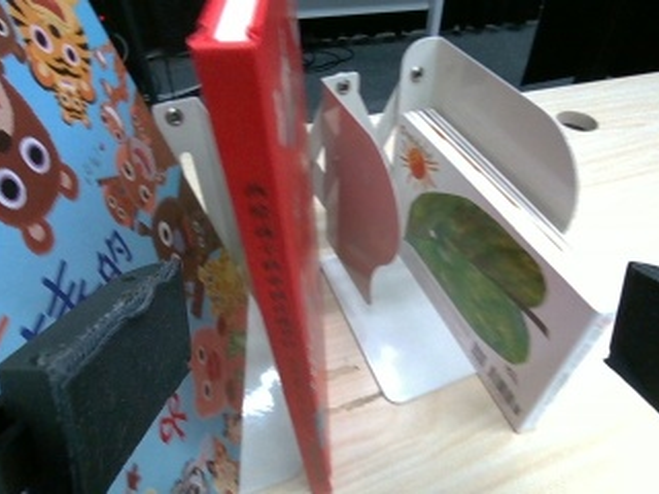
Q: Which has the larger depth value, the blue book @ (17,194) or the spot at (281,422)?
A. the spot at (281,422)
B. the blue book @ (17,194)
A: A. the spot at (281,422)
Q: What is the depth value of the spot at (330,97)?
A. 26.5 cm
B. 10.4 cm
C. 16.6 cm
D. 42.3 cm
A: A. 26.5 cm
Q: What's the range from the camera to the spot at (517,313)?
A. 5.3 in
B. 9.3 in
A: B. 9.3 in
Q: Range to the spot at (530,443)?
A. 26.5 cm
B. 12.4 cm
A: A. 26.5 cm
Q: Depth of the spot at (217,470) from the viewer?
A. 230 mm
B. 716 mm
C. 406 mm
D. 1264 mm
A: A. 230 mm
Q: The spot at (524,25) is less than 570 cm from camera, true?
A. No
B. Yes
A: B. Yes
